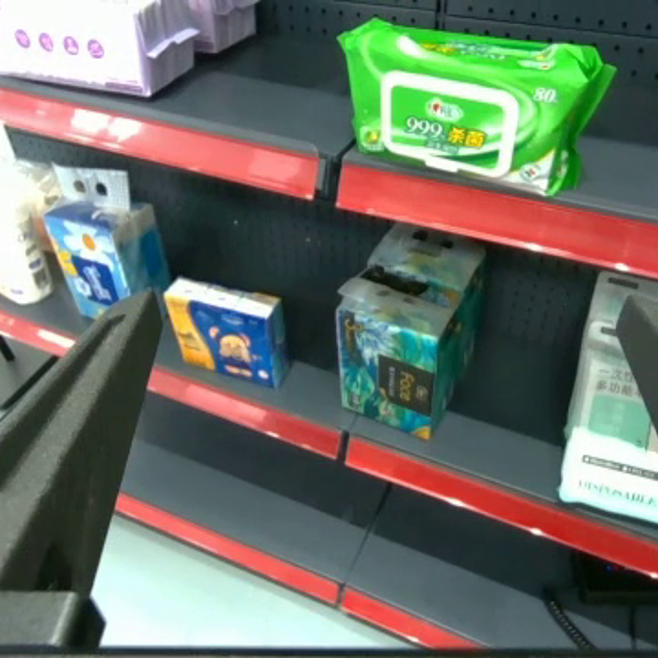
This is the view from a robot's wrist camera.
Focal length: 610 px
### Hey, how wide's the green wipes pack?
Just about 4.1 in.

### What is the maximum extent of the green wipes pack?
Estimated 7.4 in.

